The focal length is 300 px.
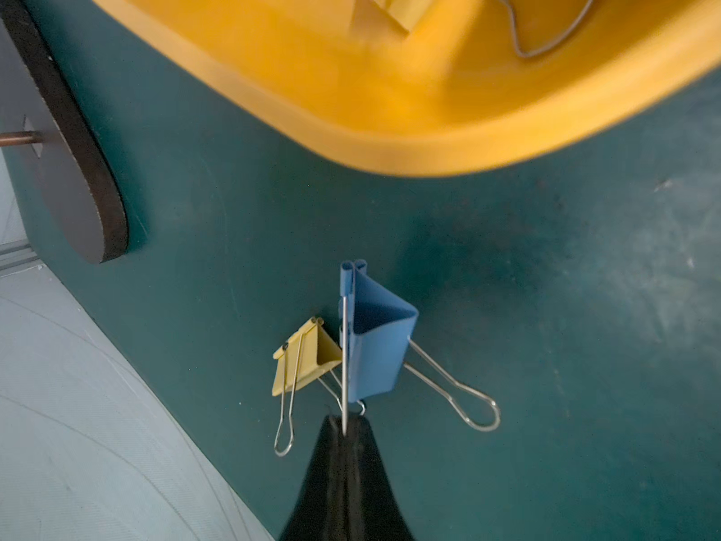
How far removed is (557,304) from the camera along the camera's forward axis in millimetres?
110

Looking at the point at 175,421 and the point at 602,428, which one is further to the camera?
the point at 175,421

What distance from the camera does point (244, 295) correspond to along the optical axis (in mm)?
200

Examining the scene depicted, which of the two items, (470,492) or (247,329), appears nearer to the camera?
(470,492)

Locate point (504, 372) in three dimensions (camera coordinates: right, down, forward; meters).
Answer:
(0.059, 0.039, 0.130)

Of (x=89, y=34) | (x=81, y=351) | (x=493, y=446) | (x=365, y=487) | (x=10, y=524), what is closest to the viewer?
(x=365, y=487)

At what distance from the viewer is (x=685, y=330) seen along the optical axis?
96 millimetres

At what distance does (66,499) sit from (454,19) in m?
0.509

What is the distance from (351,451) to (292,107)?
7.5 cm

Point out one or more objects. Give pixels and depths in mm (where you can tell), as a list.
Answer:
- storage box (386, 140)
- blue clip (375, 346)
- yellow clip (305, 359): 167 mm

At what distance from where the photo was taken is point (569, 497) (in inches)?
5.44

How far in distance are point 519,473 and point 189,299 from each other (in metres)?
0.239

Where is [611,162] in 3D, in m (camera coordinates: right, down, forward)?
(0.071, -0.029, 0.088)

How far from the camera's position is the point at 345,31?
0.333 feet

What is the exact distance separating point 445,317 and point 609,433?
0.069 metres

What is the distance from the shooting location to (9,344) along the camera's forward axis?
14.87 inches

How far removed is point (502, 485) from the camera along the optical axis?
15.4 cm

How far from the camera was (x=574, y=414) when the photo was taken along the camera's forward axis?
0.402 ft
